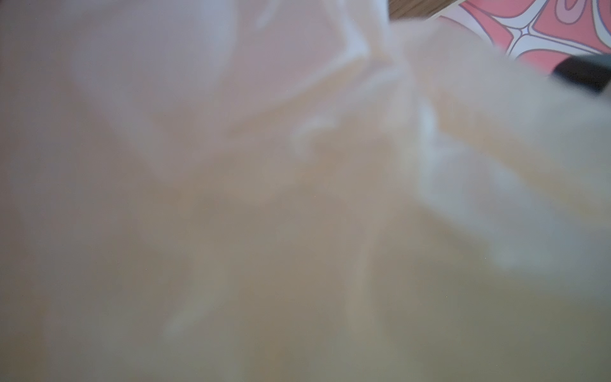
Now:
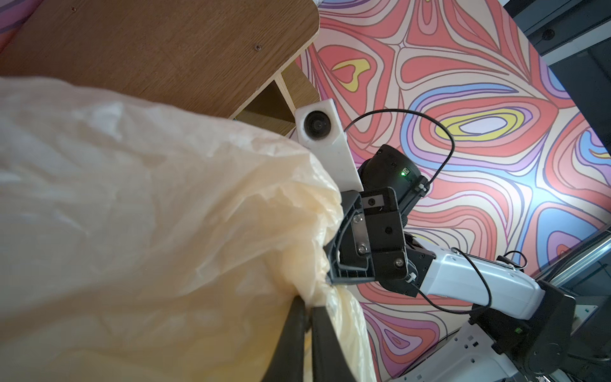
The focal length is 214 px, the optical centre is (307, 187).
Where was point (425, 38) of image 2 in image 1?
[561, 27]
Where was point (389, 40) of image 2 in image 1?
[512, 21]
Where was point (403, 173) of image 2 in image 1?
moved
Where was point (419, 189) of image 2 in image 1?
moved
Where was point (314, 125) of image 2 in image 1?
moved
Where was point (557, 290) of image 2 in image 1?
moved
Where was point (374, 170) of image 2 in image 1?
moved
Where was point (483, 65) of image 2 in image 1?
out of view
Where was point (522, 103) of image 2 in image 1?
out of view
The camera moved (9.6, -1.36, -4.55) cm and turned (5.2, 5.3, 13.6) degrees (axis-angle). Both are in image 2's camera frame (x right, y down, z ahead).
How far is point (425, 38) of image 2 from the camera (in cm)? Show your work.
In image 1: (561, 27)
Lens distortion: small, but non-square pixels can throw off triangulation
Depth ≈ 60.6 cm
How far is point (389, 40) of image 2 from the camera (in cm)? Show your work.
In image 1: (512, 21)
Lens distortion: small, but non-square pixels can throw off triangulation
Depth ≈ 61.5 cm
